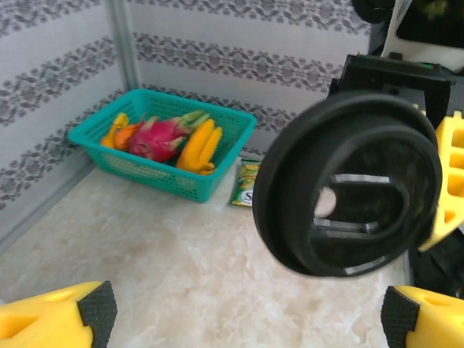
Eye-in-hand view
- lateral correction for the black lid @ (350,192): right by 4cm
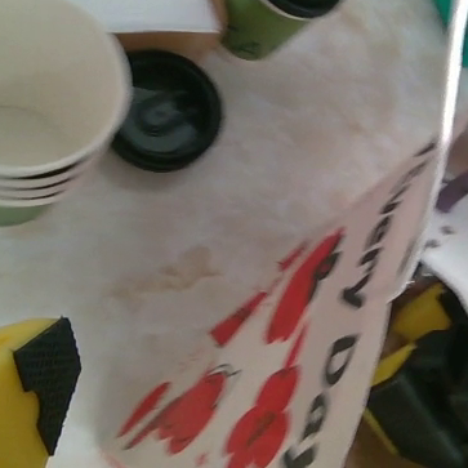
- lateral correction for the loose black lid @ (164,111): left by 11cm
